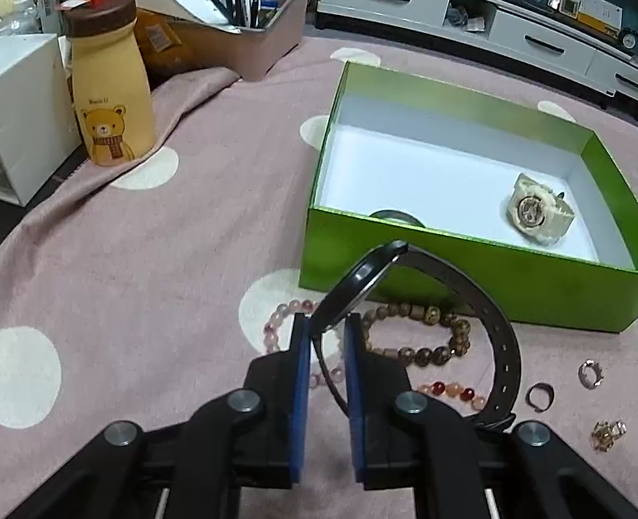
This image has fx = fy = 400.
Give me the depth of the spot at pixel (449, 454). Roughly is fine. Tell me briefly.
Answer: Roughly 6 centimeters from the viewpoint.
How far is the spot at pixel (148, 250) from where the picture was taken? Roughly is fine. Tell me briefly.
Answer: About 27 centimeters from the camera.
How far is the spot at pixel (148, 250) from the spot at pixel (620, 435)? Roughly is fine. Tell me briefly.
Answer: About 37 centimeters apart.
What's the depth of the spot at pixel (160, 132) in this frame? Roughly is fine. Tell me briefly.
Answer: 34 centimeters or so.
